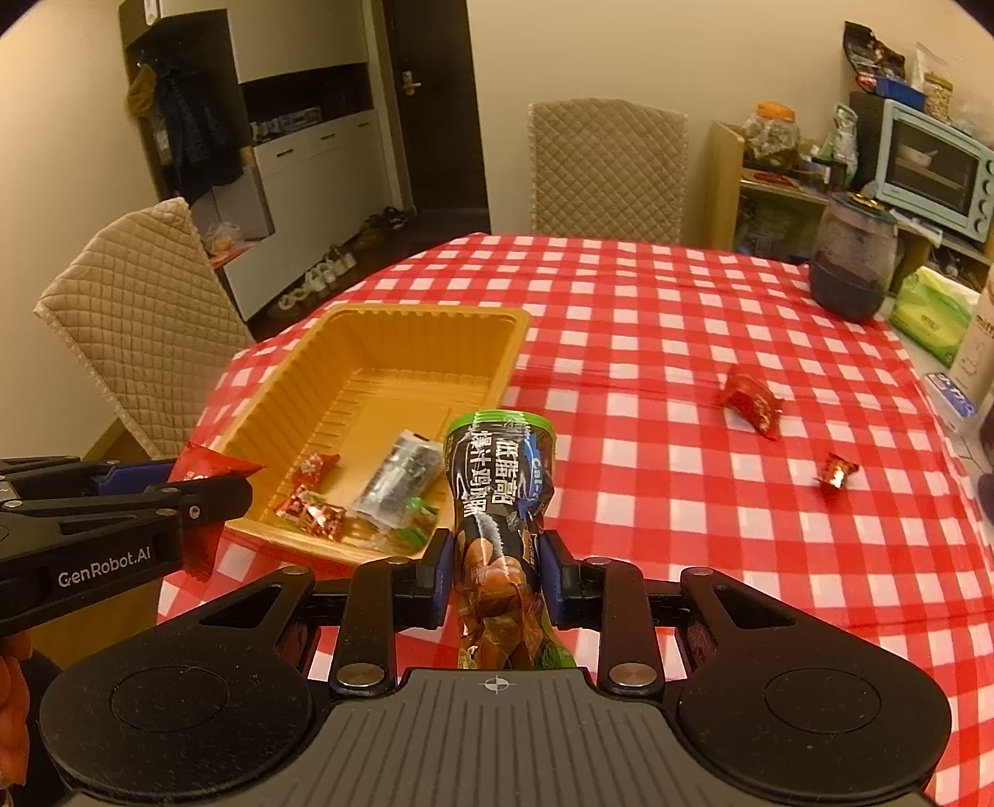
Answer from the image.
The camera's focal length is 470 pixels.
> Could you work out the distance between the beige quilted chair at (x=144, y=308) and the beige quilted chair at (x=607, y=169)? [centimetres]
Close to 116.5 cm.
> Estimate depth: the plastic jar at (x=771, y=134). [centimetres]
Somewhere near 87.6 cm.
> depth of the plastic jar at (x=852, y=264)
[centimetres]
I'd estimate 44.0 cm.
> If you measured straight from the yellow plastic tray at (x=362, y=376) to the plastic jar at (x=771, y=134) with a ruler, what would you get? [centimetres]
Somewhere around 119.8 cm.
